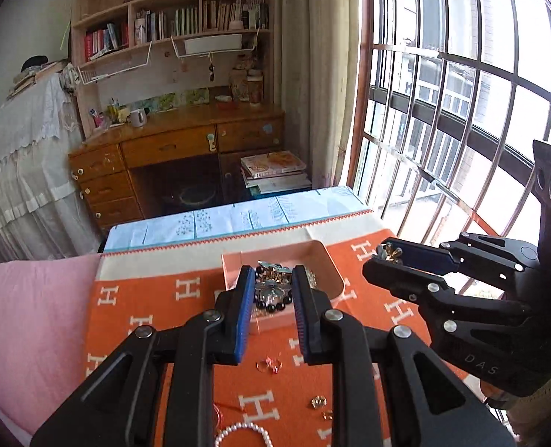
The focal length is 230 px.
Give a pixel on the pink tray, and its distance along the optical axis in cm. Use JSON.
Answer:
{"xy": [330, 264], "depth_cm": 36.9}

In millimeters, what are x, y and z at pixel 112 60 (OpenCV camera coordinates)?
(-988, -957, 829)

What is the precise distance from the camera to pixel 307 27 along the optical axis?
0.63m

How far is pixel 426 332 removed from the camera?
0.944ft

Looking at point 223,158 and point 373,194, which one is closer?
point 373,194

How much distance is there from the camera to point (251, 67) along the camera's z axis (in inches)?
46.93

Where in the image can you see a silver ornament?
(273, 290)

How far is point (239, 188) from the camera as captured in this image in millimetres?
1222

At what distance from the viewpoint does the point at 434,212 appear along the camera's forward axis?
0.60 meters

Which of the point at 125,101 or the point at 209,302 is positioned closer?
the point at 209,302

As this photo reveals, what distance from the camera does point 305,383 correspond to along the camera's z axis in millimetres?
252

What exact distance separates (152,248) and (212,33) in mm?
1127

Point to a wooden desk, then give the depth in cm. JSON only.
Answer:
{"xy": [176, 144], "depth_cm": 97.0}

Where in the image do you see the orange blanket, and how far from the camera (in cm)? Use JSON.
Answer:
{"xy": [139, 310], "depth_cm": 32.4}

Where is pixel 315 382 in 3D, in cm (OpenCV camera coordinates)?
(5.5, 21.9, 25.2)

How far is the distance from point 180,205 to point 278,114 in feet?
2.55

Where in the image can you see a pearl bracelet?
(243, 440)

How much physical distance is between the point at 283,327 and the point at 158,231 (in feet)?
1.16

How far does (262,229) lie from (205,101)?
1.27 metres

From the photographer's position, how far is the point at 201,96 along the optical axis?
130.7cm

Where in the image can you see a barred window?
(446, 125)

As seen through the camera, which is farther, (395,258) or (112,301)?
(112,301)

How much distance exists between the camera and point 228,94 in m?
1.34
